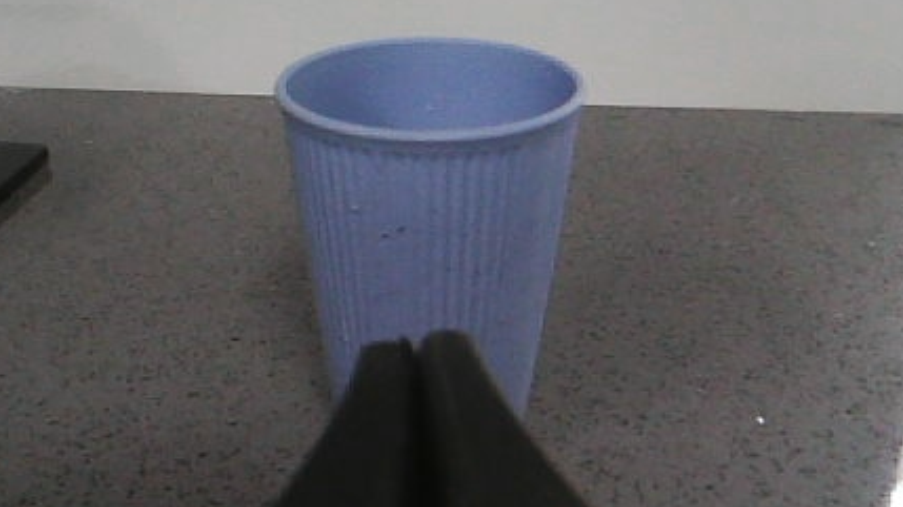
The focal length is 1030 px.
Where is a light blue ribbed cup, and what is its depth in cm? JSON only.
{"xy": [428, 144], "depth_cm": 23.0}
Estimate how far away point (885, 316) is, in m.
0.36
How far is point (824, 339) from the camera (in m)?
0.35
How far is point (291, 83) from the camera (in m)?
0.27
